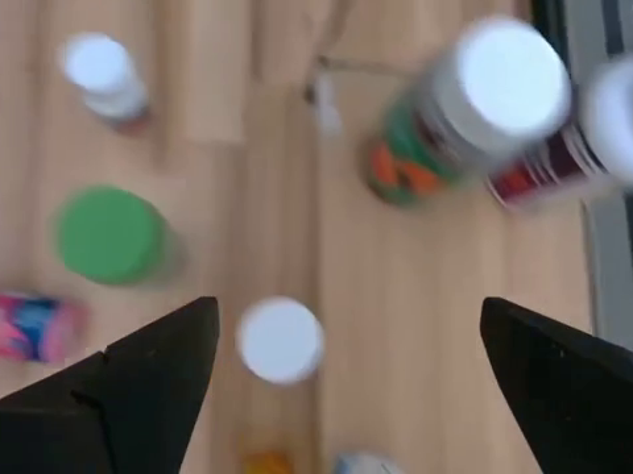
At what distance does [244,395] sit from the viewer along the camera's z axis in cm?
28.6

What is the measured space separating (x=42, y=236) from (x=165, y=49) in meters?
0.155

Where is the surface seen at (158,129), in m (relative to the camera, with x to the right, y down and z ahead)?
(-0.111, -0.075, 0.299)

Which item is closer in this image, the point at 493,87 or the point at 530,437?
the point at 530,437

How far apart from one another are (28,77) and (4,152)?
0.054 m

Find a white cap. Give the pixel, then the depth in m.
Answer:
(280, 337), 0.232 m

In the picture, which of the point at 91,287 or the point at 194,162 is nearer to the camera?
the point at 91,287

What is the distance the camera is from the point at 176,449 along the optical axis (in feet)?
0.267

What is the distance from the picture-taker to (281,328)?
0.764 ft

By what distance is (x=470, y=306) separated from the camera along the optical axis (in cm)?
28.0

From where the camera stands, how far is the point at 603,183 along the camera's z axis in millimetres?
217

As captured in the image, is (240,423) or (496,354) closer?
(496,354)

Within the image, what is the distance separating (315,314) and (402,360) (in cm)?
6.2

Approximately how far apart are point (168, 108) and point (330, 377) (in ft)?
0.702

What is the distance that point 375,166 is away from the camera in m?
0.248

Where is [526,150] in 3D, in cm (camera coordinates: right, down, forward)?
(12.2, -5.0, 24.7)

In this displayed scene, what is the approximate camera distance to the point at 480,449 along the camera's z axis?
0.883ft

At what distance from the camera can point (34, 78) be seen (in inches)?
11.33
